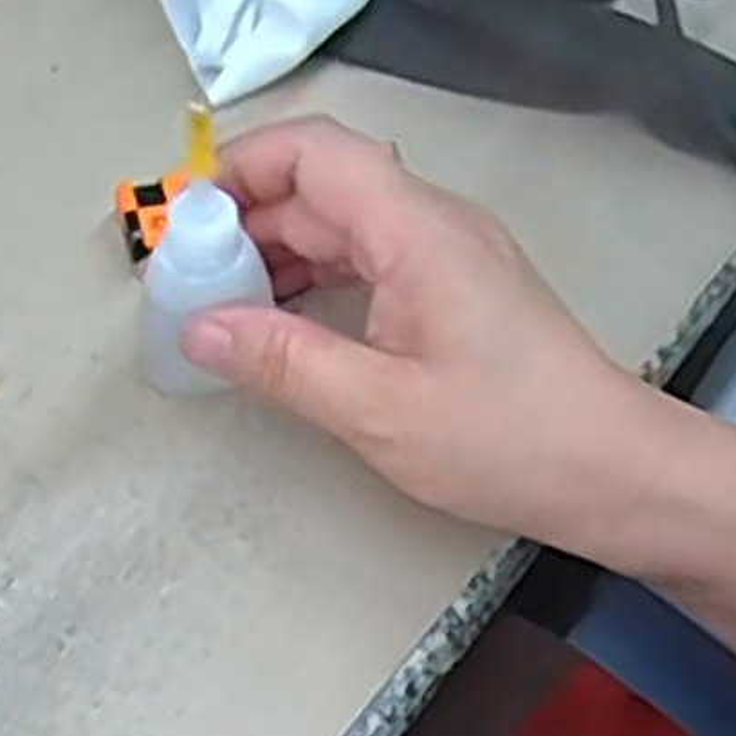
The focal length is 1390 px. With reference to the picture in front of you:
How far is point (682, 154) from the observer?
431mm

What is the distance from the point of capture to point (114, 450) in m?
0.358

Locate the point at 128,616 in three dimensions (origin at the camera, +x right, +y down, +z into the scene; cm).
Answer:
(-5.9, 6.1, 33.8)

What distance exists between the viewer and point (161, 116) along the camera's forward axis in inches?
16.68

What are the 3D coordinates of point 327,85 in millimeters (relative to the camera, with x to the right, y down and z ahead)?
(-13, -84, 428)

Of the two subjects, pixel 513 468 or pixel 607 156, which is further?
pixel 607 156

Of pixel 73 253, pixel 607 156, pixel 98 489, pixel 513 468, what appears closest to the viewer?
pixel 513 468

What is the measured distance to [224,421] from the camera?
0.367 metres

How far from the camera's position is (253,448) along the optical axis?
0.366 metres

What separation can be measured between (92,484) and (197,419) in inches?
1.32

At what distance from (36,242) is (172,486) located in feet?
0.287

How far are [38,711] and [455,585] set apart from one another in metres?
0.109

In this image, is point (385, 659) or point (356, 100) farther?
point (356, 100)

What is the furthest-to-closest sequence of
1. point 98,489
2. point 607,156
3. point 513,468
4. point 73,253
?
point 607,156
point 73,253
point 98,489
point 513,468

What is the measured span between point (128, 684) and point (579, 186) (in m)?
0.203

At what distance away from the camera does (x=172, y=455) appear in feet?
1.185

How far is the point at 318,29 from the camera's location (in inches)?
16.33

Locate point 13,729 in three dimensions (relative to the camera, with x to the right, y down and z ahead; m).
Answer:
(-0.085, 0.086, 0.320)

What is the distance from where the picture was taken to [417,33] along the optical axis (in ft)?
1.420

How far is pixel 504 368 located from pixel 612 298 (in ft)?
0.382

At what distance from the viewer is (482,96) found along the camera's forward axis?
0.438 metres

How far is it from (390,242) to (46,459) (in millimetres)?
107

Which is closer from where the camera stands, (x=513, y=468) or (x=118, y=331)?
(x=513, y=468)
